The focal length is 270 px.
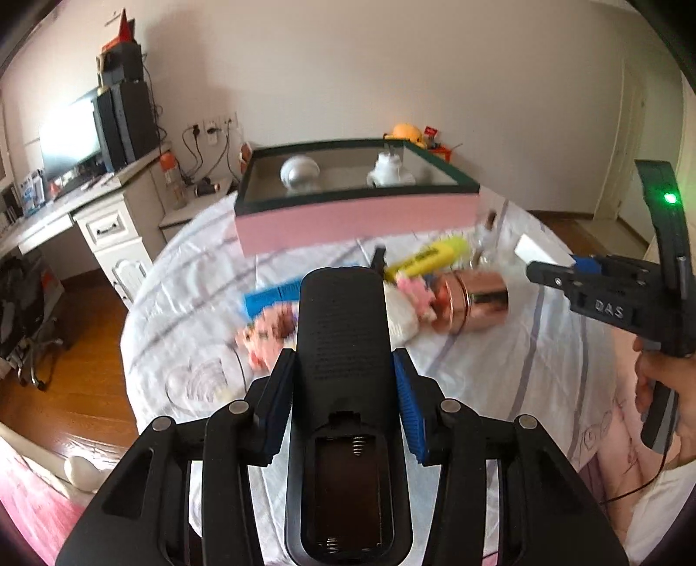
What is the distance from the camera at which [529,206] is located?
1813 mm

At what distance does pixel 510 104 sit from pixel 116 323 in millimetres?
2726

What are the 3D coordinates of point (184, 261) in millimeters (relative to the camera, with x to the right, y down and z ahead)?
(-182, -24, 260)

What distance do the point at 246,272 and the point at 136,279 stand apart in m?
1.03

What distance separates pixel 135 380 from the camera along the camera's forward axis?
15.3cm

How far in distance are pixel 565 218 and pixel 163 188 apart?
3.17 metres

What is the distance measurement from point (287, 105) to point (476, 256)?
1.25 metres

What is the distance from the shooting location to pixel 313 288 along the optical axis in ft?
0.46

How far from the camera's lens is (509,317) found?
203mm

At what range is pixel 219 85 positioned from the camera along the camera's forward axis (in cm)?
90.7

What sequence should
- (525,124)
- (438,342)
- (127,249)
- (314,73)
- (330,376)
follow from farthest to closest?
(525,124)
(314,73)
(127,249)
(438,342)
(330,376)

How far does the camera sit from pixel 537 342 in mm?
180

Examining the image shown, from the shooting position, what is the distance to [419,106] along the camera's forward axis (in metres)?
1.20

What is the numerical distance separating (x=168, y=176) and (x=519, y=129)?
209.0 cm

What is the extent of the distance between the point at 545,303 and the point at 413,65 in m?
1.43

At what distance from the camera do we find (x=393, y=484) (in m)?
0.07

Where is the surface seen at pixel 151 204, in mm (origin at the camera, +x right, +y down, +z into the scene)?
(-812, -328, 859)

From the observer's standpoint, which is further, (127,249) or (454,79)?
(454,79)

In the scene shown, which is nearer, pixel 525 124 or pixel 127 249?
pixel 127 249

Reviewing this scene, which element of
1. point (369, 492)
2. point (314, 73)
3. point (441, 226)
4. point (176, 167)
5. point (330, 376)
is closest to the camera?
point (369, 492)

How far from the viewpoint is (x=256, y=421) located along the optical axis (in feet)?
0.23

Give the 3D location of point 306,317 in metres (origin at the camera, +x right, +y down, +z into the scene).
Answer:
(-0.020, 0.017, 0.128)

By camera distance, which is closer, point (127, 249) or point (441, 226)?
point (441, 226)
